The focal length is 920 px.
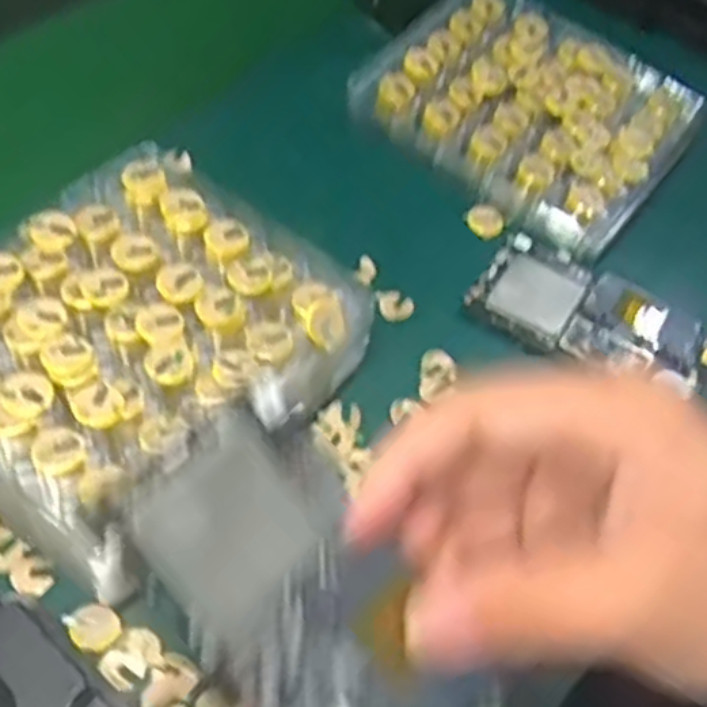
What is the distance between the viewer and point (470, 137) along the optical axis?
0.523 metres

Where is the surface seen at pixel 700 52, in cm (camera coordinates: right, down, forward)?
(23.8, -20.6, 65.8)

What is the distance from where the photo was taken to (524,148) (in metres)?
0.537

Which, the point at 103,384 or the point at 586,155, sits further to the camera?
the point at 586,155

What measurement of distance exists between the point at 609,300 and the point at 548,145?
101mm

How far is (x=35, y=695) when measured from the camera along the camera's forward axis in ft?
1.049

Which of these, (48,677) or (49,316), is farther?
(49,316)

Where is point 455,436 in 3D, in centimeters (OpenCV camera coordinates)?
(2.8, 2.3, 25.0)

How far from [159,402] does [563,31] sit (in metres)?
0.375

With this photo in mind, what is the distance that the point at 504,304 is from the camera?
0.479 metres

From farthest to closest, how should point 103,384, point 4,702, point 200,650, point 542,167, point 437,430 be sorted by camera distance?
point 542,167, point 103,384, point 4,702, point 437,430, point 200,650

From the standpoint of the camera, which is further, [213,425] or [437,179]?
[437,179]

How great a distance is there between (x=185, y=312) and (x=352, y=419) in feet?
0.312

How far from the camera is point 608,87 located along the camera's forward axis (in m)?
0.563

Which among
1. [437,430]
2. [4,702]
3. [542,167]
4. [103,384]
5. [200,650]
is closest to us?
[200,650]

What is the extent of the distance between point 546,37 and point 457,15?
5.5 centimetres

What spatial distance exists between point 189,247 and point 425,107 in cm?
18.2

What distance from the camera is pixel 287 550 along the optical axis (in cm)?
24.5

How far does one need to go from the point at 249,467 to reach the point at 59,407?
0.468 feet

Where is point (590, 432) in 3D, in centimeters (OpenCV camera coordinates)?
(6.4, 2.1, 24.8)

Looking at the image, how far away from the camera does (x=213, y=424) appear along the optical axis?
24.5cm

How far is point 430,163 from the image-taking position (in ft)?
1.790

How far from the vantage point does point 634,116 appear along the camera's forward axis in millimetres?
559
